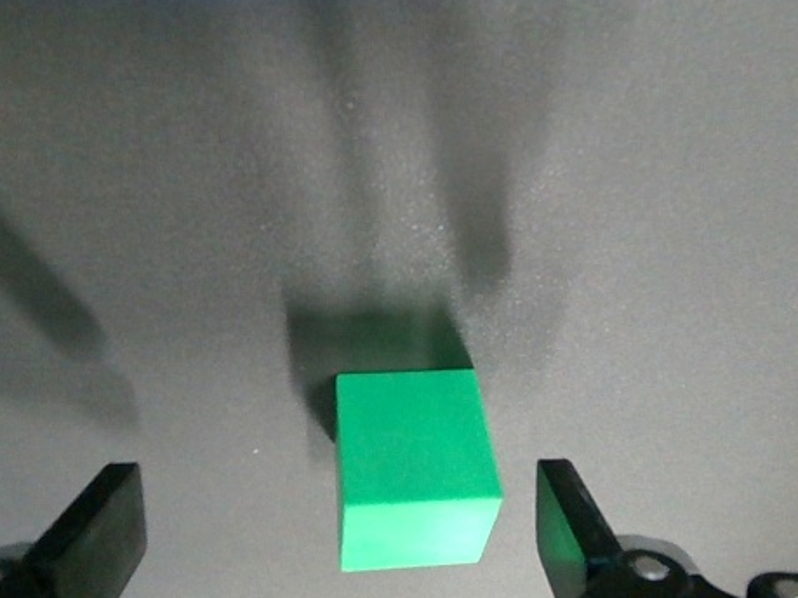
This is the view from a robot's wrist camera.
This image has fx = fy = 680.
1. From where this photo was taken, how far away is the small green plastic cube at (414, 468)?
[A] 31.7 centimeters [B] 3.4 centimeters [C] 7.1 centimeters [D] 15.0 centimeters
D
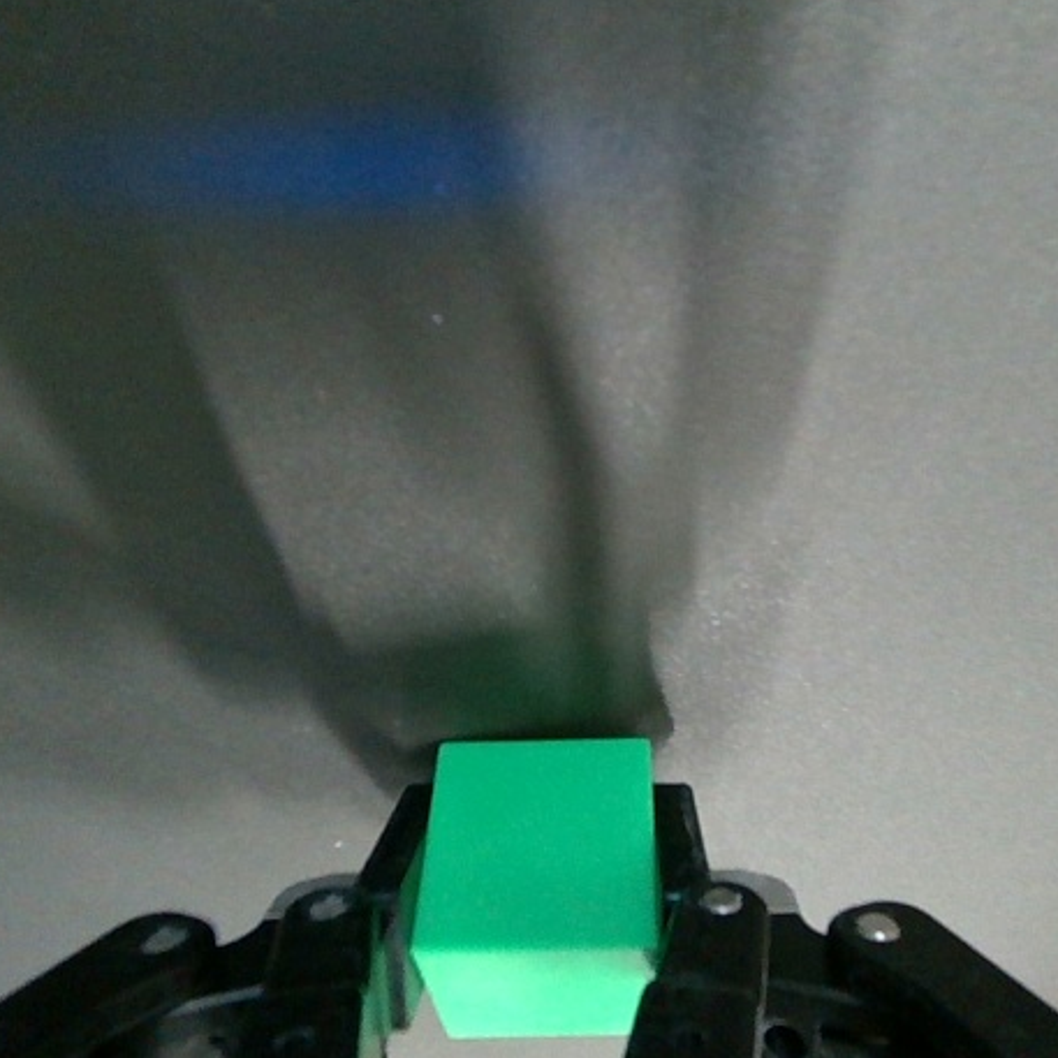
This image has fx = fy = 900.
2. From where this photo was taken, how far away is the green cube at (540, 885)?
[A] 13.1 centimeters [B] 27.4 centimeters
A
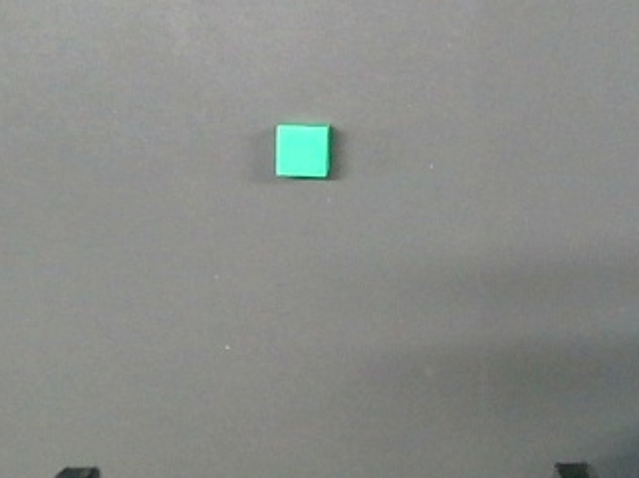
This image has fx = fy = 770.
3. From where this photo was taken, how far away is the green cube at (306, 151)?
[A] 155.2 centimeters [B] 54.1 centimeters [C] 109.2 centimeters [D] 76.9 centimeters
B
